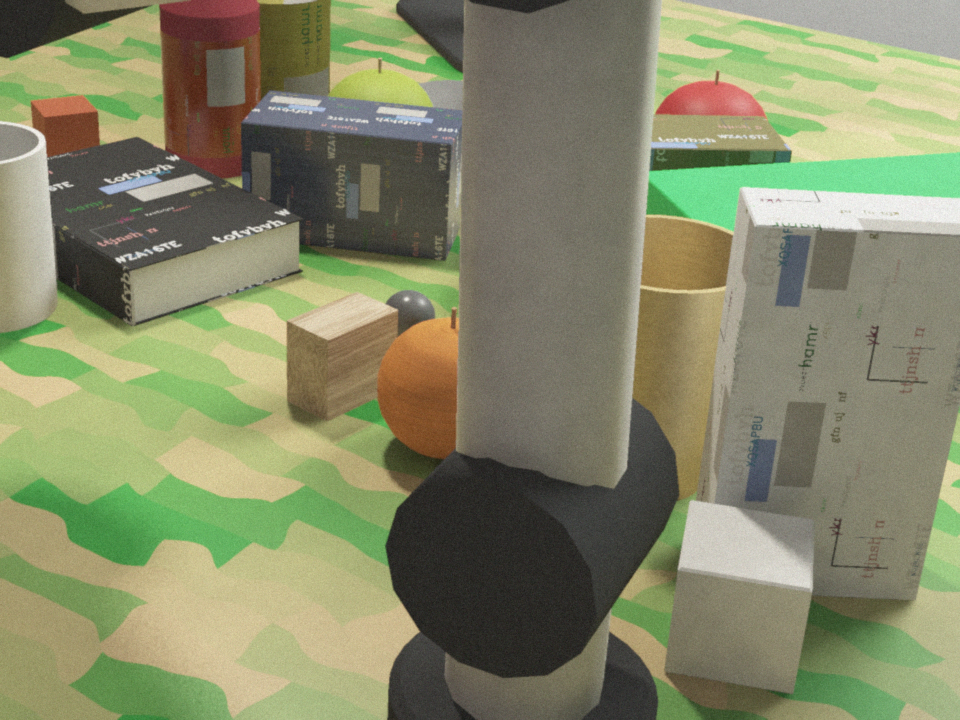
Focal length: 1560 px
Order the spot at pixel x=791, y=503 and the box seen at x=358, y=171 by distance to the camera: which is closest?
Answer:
spot at pixel x=791, y=503
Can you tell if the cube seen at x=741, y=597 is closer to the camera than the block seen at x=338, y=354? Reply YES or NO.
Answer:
YES
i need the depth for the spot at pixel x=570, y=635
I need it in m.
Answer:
0.488
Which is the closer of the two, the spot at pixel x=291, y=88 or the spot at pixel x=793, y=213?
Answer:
spot at pixel x=793, y=213
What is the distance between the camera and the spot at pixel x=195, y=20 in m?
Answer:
1.008
